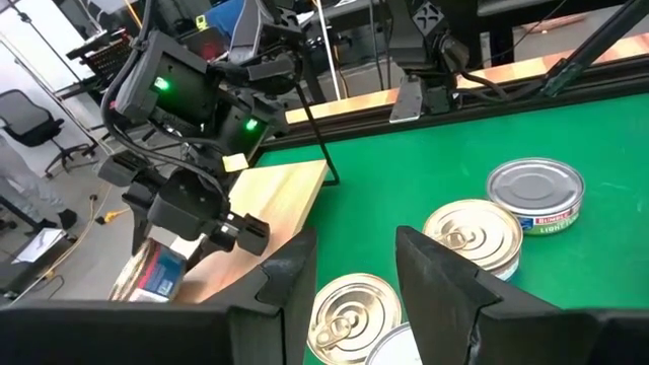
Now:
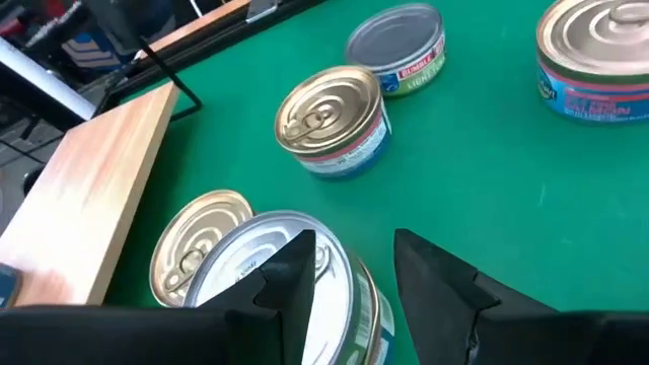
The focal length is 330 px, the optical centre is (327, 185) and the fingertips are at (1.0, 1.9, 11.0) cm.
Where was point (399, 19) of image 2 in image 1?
[541, 170]
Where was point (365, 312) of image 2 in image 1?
out of view
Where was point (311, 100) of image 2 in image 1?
[456, 222]
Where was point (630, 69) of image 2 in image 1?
out of view
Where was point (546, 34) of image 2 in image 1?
out of view
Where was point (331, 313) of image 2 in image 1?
out of view
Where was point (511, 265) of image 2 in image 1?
out of view
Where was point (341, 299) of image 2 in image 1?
out of view
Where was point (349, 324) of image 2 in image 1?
out of view
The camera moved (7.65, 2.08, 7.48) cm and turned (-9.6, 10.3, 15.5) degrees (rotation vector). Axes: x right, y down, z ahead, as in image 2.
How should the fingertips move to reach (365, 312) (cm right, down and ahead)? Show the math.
Match in image 1: out of view, so can't triangulate
Depth ≈ 13.3 cm
Right of the camera = (x - centre x) × depth / focal length = (365 - 327) × 13.3 / 330 = 1.5 cm
Down from the camera = (y - centre y) × depth / focal length = (312 - 185) × 13.3 / 330 = 5.1 cm
Offset = (right, down, depth) - fingertips = (1.5, 5.1, 13.3) - (1.0, 1.9, 11.0) = (0.5, 3.2, 2.3) cm
Between the fingers? no
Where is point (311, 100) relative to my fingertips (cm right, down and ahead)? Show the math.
Match in image 1: (456, 222)
Lens distortion: small
Without the rotation = (456, 222) rotated by (9.6, -10.3, -15.5) degrees = (390, 140)
Parallax in x = 390 - 311 = 79 px
Pixels from centre = 390 - 327 = 63 px
Depth = (focal length × move right - pixels from centre × move ahead) / parallax = (330 × 7.65 - 63 × 7.48) / 79 = (2524.5 - 471.24) / 79 = 2053.26 / 79 = 26.0 cm
Right of the camera = (x - centre x) × depth / focal length = (311 - 327) × 26.0 / 330 = -1.3 cm
Down from the camera = (y - centre y) × depth / focal length = (100 - 185) × 26.0 / 330 = -6.7 cm
Offset = (right, down, depth) - fingertips = (-1.3, -6.7, 26.0) - (1.0, 1.9, 11.0) = (-2.3, -8.6, 15.0) cm
Between the fingers? no
